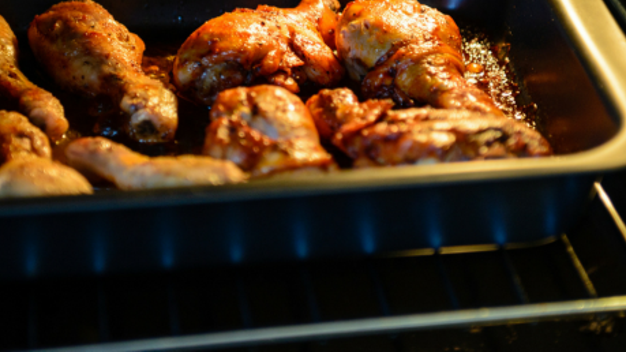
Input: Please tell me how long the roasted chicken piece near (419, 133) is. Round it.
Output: 12 cm
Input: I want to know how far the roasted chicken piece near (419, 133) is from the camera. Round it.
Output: 61 cm
